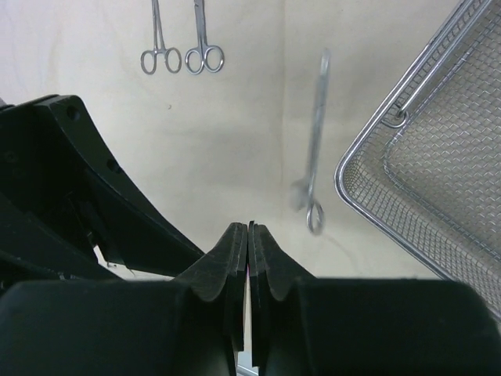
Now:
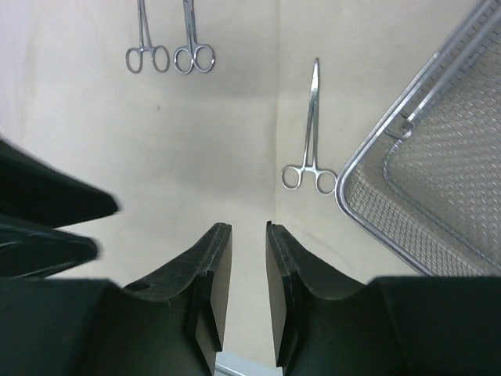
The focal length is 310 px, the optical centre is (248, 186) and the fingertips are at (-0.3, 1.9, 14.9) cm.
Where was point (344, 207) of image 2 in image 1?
[343, 195]
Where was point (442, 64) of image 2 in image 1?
[434, 56]
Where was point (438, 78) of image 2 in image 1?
[430, 70]
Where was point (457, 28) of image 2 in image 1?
[446, 21]
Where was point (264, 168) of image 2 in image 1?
[271, 162]
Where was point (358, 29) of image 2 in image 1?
[358, 27]
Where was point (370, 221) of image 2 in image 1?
[369, 209]
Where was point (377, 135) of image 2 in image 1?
[374, 125]
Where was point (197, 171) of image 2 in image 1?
[208, 165]
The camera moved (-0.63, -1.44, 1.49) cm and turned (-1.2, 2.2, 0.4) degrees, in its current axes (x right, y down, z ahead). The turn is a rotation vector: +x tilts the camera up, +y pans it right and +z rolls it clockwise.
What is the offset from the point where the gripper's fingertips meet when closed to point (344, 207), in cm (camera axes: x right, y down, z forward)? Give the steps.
Match in image 1: (343, 195)
Lens distortion: small
Corrected for the turn = (343, 195) rotated by (1.2, -2.2, -0.4) degrees = (330, 188)
Shift in y = 188 - 207 = -19 px
Pixels from centre = 188 - 186 = 2 px
Depth = (focal length * move down - pixels from centre * move ahead) / shift = (310 * (-1.44) - 2 * 1.49) / (-19) = (-446.4 - 2.98) / (-19) = -449.38 / (-19) = 23.7 cm
Right of the camera = (x - centre x) * depth / focal length = (344 - 248) * 23.7 / 310 = 7.3 cm
Down from the camera = (y - centre y) * depth / focal length = (207 - 186) * 23.7 / 310 = 1.6 cm
Offset = (right, down, depth) - fingertips = (7.3, 1.6, 23.7) - (-0.3, 1.9, 14.9) = (7.6, -0.3, 8.8) cm
Between the fingers? no
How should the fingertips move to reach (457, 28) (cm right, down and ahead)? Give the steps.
Match in image 1: (446, 21)
Lens distortion: small
Corrected for the turn = (446, 21) rotated by (1.2, -2.2, -0.4) degrees = (431, 15)
Shift in x = 431 - 457 = -26 px
Pixels from centre = 431 - 248 = 183 px
Depth = (focal length * move right - pixels from centre * move ahead) / shift = (310 * (-0.63) - 183 * 1.49) / (-26) = (-195.3 - 272.67) / (-26) = -467.97 / (-26) = 18.0 cm
Right of the camera ≈ 12.3 cm
Down from the camera ≈ -9.4 cm
Offset = (right, down, depth) - fingertips = (12.3, -9.4, 18.0) - (-0.3, 1.9, 14.9) = (12.6, -11.3, 3.1) cm
Between the fingers? no
